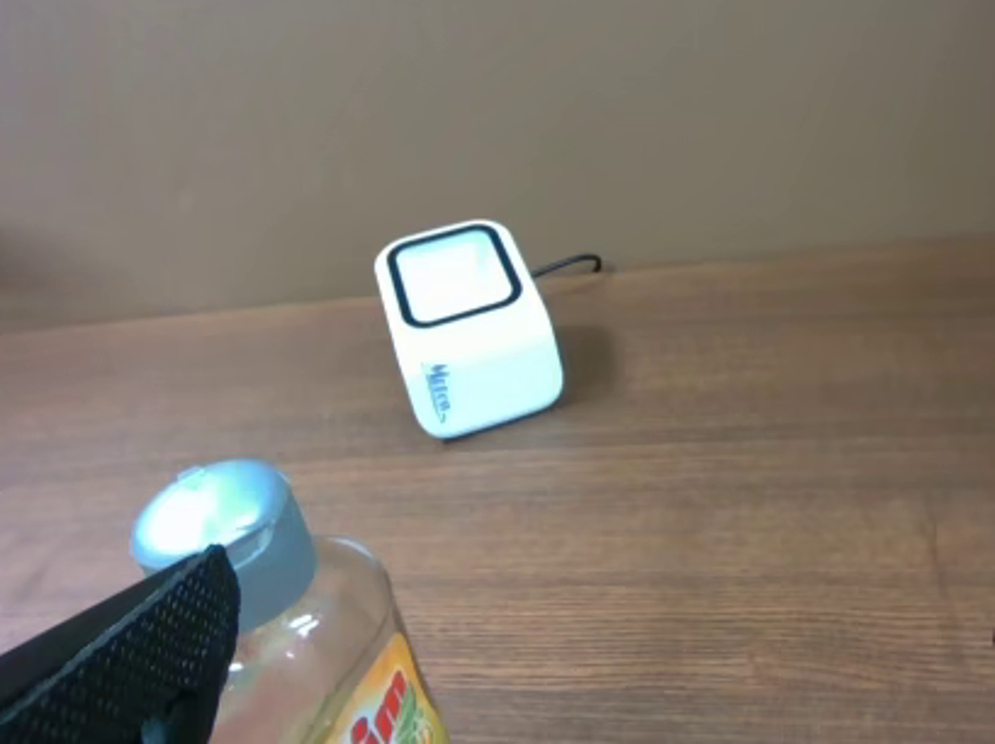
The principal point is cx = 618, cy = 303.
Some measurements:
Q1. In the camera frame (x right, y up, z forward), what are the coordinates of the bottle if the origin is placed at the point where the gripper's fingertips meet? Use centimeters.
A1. (-6.3, -4.7, 7.4)

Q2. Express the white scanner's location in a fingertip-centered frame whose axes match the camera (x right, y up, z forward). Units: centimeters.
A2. (-8.3, 2.1, 35.6)

